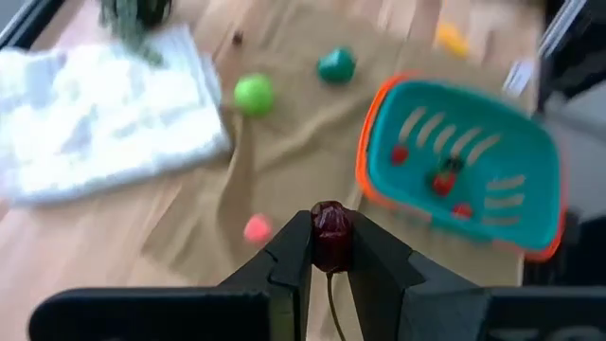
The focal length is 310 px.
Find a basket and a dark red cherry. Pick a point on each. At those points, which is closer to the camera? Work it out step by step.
Basket: pixel (530, 156), depth ≈ 37.9 cm
Dark red cherry: pixel (330, 230), depth ≈ 9.3 cm
Compare the depths: 9.3 < 37.9
Closer: dark red cherry
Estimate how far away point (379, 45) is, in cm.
48.5
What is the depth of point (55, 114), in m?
0.366
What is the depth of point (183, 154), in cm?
36.9
